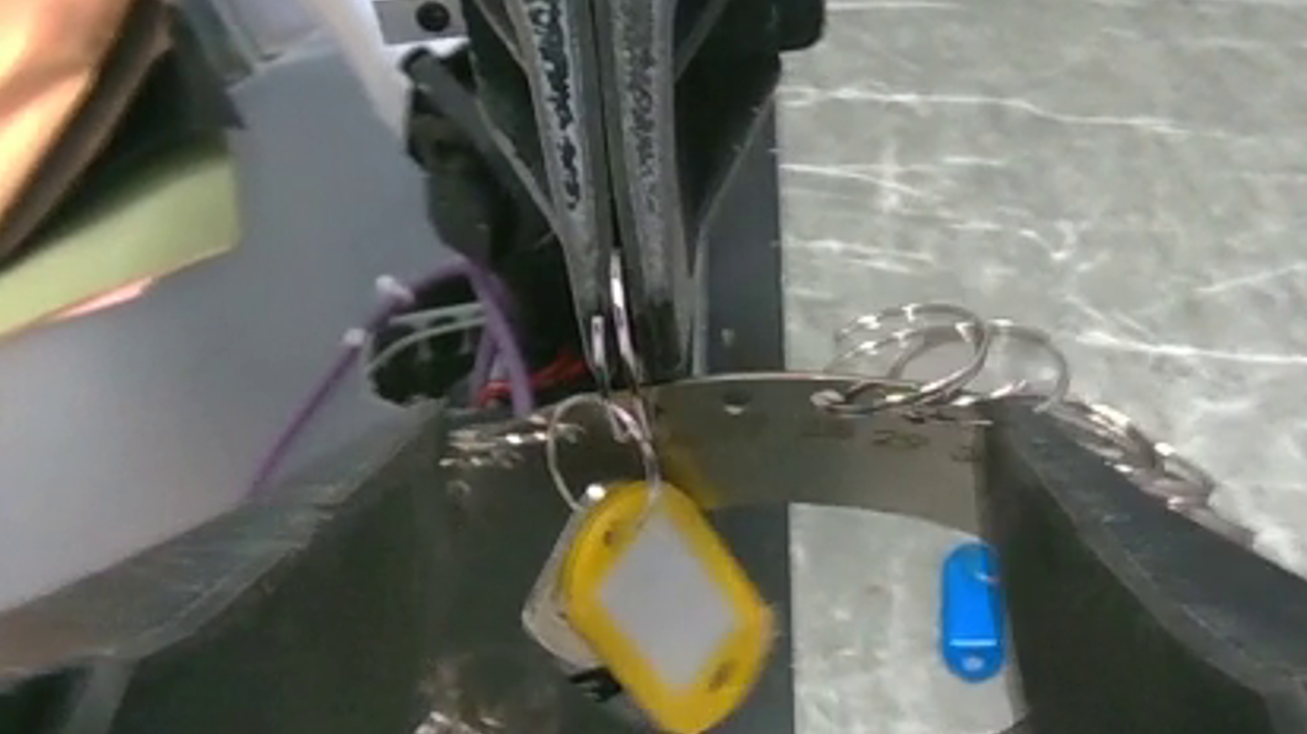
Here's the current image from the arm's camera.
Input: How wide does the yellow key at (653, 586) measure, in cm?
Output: 2.1 cm wide.
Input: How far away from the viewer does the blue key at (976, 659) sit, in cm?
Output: Somewhere near 40.4 cm.
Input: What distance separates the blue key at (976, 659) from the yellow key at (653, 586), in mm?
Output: 276 mm
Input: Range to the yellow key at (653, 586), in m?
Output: That's 0.156 m.
